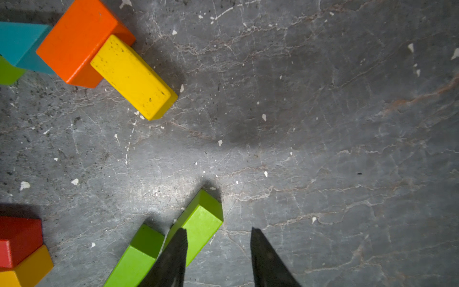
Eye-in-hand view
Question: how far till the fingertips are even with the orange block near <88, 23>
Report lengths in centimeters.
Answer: The orange block near <88, 23>: 7.6 centimeters.

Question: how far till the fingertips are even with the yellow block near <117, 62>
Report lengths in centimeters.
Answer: The yellow block near <117, 62>: 7.2 centimeters.

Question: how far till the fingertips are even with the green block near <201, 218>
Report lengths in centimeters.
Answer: The green block near <201, 218>: 4.1 centimeters.

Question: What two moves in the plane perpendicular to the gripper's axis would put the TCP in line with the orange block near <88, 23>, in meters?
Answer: The sideways and vertical offset from the gripper's axis to the orange block near <88, 23> is 0.097 meters to the left and 0.109 meters up.

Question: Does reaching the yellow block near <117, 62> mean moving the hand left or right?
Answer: Going by the photo, left.

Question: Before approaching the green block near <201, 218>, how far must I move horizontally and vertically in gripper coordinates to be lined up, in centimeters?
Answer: To line the gripper up with the green block near <201, 218> in its own frame, it should move 2.0 centimeters to the left and 3.6 centimeters down.

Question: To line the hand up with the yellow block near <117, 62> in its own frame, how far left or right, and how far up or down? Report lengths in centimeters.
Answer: It's 8.1 centimeters to the left and 8.5 centimeters up in the gripper's frame.

